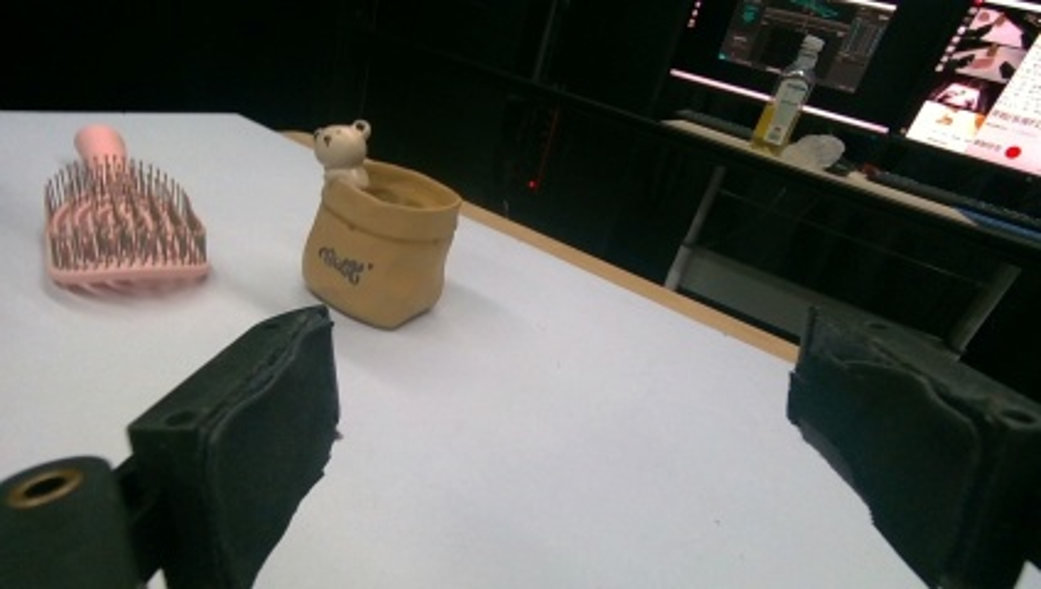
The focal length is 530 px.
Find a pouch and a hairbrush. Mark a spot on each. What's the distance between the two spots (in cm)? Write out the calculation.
Pouch: at (379, 246), depth ≈ 28.6 cm
Hairbrush: at (121, 222), depth ≈ 28.2 cm
Gap across the image ≈ 13.8 cm
Depth gap = 28.6 - 28.2 = 0.4 cm
Total distance = sqrt(gap across the image^2 + depth gap^2) = sqrt(13.8^2 + 0.4^2) = 13.8 cm
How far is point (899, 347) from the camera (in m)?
0.076
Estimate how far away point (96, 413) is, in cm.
20.7
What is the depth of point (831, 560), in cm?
23.9
